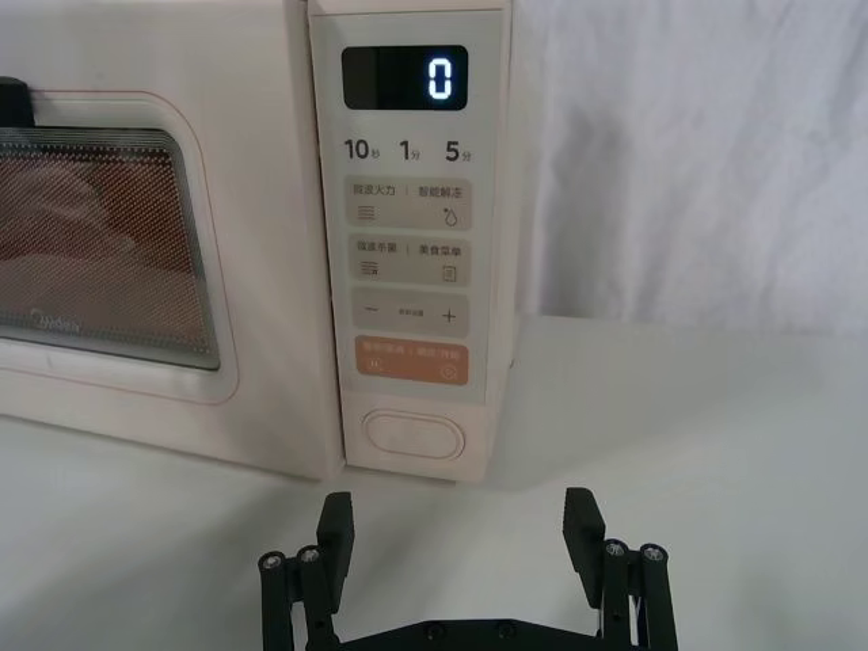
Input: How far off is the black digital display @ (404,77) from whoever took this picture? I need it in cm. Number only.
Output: 21.5
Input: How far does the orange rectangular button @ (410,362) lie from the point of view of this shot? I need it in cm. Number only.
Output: 27.0
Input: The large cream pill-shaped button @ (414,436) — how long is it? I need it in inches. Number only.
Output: 2.2
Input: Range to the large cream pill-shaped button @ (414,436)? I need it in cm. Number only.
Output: 29.0
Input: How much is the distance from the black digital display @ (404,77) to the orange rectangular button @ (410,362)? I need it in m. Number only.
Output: 0.131
